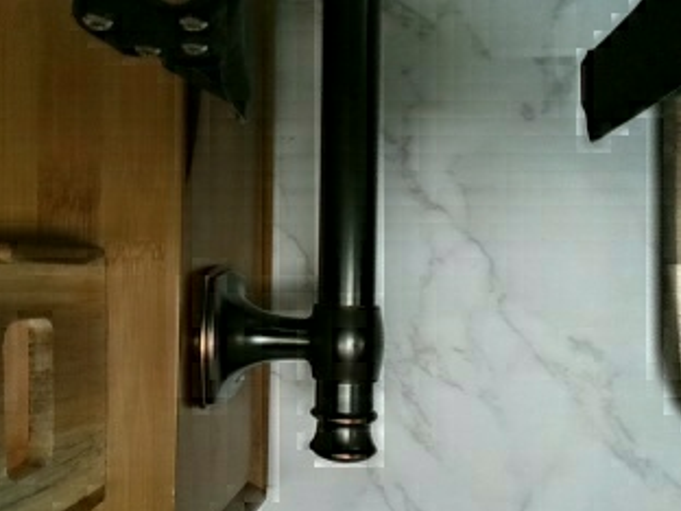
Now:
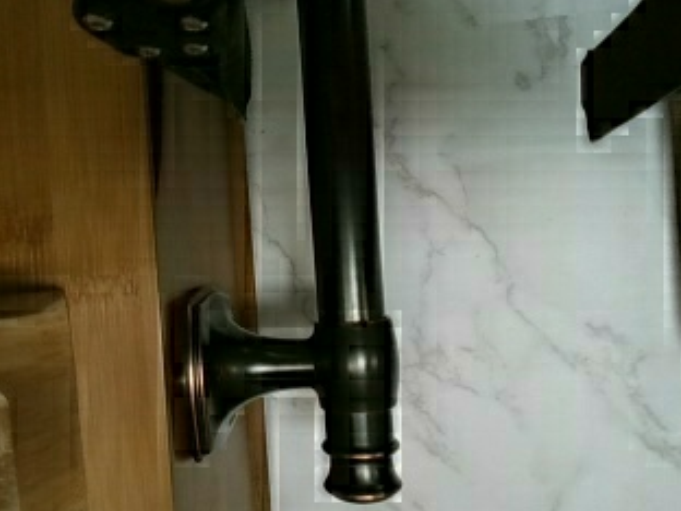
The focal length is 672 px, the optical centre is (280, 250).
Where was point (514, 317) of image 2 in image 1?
[502, 325]
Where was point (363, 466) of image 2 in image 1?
[344, 429]
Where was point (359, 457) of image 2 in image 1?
[340, 421]
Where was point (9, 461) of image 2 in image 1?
[49, 375]
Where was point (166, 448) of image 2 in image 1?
[176, 391]
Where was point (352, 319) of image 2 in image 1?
[345, 304]
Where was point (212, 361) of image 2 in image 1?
[224, 330]
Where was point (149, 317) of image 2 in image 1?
[171, 279]
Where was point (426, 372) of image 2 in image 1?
[419, 367]
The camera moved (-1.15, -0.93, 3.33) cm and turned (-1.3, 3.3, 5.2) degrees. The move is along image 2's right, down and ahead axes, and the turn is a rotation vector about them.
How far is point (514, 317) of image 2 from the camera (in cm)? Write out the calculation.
Same point in image 1: (502, 325)
Lens distortion: small
Without the rotation = (502, 325) rotated by (1.3, -3.3, -5.2) degrees = (465, 290)
Shift in x = 465 - 514 = -49 px
Pixels from centre = 465 - 280 = 185 px
Depth = (focal length · move right - pixels from centre · move ahead) / shift = (672 · (-1.15) - 185 · 3.33) / (-49) = (-772.8 - 616.05) / (-49) = -1388.85 / (-49) = 28.3 cm
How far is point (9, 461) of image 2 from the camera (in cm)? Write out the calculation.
Same point in image 1: (49, 375)
Lens distortion: small
Without the rotation = (49, 375) rotated by (1.3, -3.3, -5.2) degrees = (18, 384)
Shift in y = 384 - 461 = -77 px
Pixels from centre = 384 - 250 = 134 px
Depth = (focal length · move down - pixels from centre · move ahead) / shift = (672 · (-0.93) - 134 · 3.33) / (-77) = (-624.96 - 446.22) / (-77) = -1071.18 / (-77) = 13.9 cm
